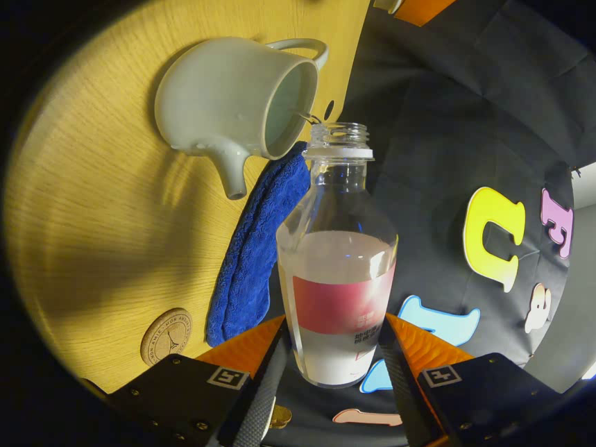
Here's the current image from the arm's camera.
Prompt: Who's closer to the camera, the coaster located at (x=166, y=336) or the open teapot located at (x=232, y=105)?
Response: the open teapot

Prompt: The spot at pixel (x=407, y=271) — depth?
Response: approx. 19.0 inches

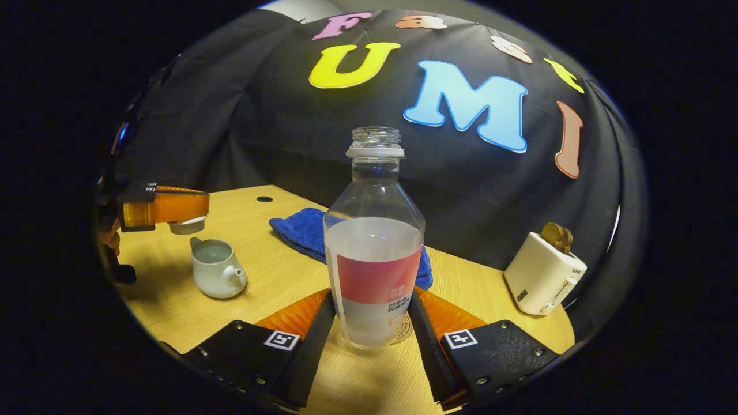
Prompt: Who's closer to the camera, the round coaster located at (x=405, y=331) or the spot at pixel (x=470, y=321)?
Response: the spot at pixel (x=470, y=321)

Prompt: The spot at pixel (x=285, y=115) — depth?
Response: approx. 22.5 inches

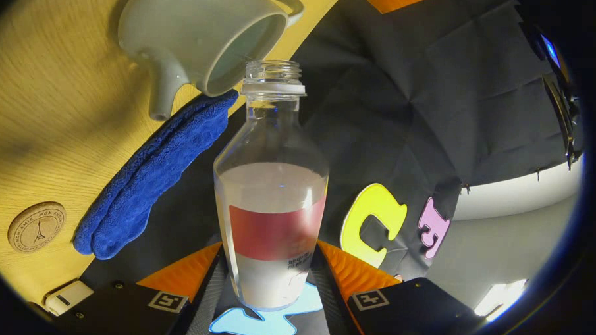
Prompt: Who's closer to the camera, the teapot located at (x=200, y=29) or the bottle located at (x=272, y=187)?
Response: the teapot

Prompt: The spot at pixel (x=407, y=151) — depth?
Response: approx. 29.7 inches

